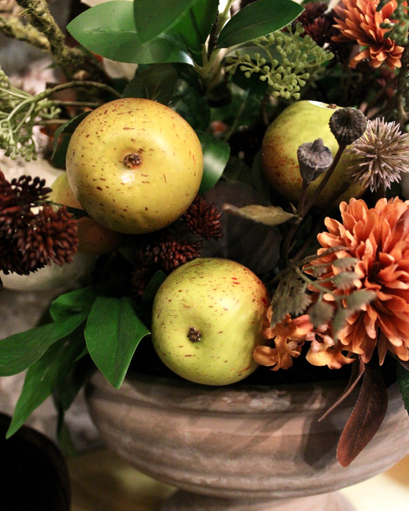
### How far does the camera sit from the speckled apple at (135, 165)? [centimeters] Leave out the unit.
35.1

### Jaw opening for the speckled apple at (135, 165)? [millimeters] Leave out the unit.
73

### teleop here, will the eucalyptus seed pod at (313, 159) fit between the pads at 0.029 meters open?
Yes

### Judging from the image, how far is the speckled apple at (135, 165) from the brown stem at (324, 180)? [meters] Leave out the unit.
0.102

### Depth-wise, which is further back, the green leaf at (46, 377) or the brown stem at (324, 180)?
green leaf

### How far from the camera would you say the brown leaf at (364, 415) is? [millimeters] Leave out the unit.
357

